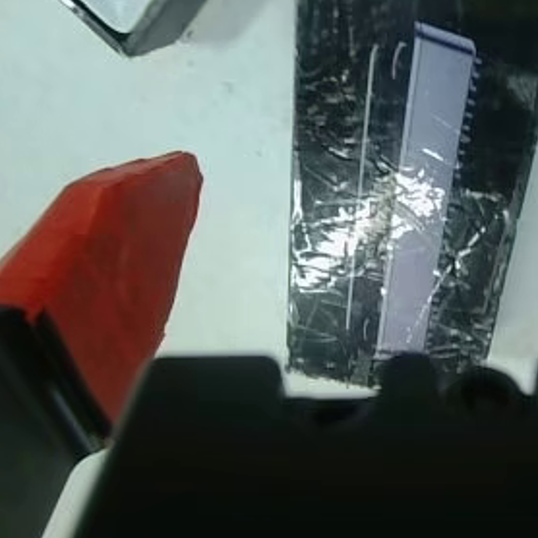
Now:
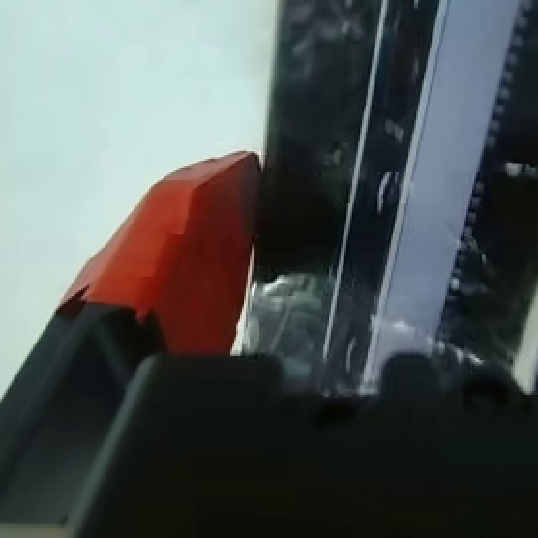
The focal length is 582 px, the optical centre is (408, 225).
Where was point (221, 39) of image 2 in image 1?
[257, 114]
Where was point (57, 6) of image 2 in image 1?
[143, 113]
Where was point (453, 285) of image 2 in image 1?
[448, 275]
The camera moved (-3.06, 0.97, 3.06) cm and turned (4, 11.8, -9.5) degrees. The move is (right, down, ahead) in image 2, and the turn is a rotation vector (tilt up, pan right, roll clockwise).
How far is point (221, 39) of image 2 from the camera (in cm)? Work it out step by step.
Same point in image 1: (257, 114)
Lens distortion: small
Without the rotation = (257, 114) rotated by (-4, -11.8, 9.5) degrees = (142, 114)
Parallax in x = 142 - 221 = -79 px
Pixels from centre = 142 - 408 = -266 px
Depth = (focal length * move right - pixels from centre * move ahead) / parallax = (582 * (-3.06) - (-266) * 3.06) / (-79) = (-1780.92 - (-813.96)) / (-79) = -966.96 / (-79) = 12.2 cm
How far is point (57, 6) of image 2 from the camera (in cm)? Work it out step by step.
Same point in image 1: (143, 113)
Lens distortion: small
Without the rotation = (143, 113) rotated by (-4, -11.8, 9.5) degrees = (9, 86)
Parallax in y = 86 - 6 = 80 px
Pixels from centre = 86 - 225 = -139 px
Depth = (focal length * move down - pixels from centre * move ahead) / parallax = (582 * 0.97 - (-139) * 3.06) / 80 = (564.54 - (-425.34)) / 80 = 989.88 / 80 = 12.4 cm
